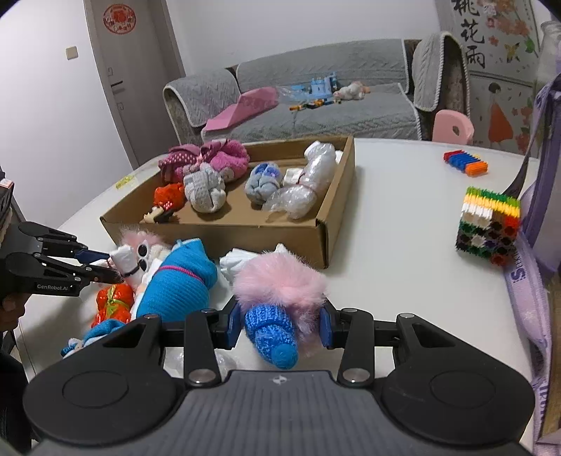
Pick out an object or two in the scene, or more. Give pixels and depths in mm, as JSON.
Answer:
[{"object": "grey sofa", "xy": [315, 105], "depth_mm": 1203}, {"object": "pink chair", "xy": [452, 128], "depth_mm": 604}, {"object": "small brick strip", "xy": [465, 161], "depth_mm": 299}]

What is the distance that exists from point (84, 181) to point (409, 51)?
2133 millimetres

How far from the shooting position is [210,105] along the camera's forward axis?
1.44 metres

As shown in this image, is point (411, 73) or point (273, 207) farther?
point (411, 73)

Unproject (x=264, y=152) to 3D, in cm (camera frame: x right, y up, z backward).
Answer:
(-2.6, 14.2, -41.9)

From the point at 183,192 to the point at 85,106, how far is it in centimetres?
154.2

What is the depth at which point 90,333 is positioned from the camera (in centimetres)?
14.0

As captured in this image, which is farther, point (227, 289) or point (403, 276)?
point (227, 289)

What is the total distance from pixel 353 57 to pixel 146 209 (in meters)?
1.52

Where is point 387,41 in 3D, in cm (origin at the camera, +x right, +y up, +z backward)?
(65.1, 118.2, -113.4)

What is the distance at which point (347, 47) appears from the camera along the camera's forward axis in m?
1.25

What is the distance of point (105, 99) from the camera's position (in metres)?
1.27

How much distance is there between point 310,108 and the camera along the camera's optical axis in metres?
1.21

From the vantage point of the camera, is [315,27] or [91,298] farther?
[315,27]

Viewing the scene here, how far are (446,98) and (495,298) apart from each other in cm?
100.3

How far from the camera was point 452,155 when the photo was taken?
319mm

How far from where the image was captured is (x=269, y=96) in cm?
130.7

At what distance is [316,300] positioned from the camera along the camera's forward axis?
112 millimetres
